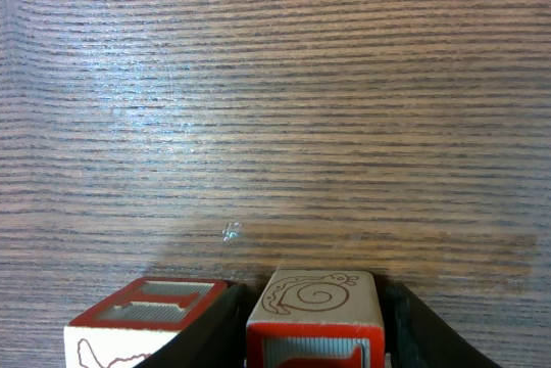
| range to the red-faced wooden letter cube at 314,322 from gripper tips (inches) | 1 |
